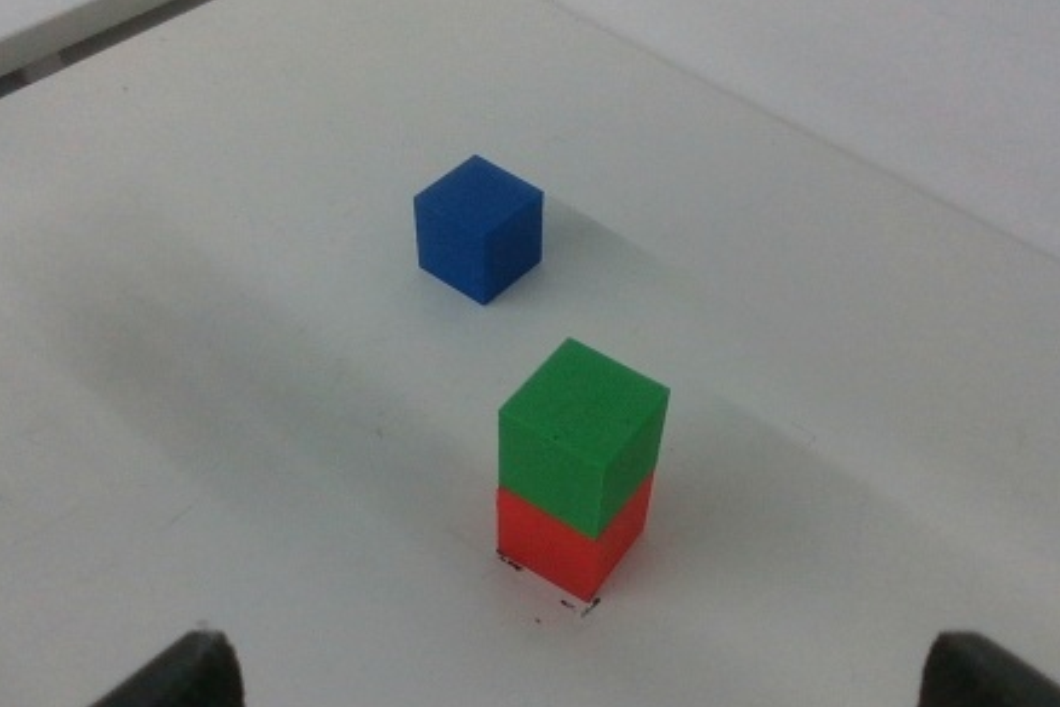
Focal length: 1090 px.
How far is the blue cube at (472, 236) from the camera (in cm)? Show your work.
Physical size ≈ 6.9 cm
Opposite edges: (445, 282), (510, 174)
Size in the image = √((510 - 445)² + (282 - 174)²) = 126 px
Depth = focal length · physical size / size in the image = 1090 · 6.9 / 126 = 59.7 cm
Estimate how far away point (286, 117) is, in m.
0.71
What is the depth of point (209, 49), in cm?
75.8
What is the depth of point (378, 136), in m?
0.70
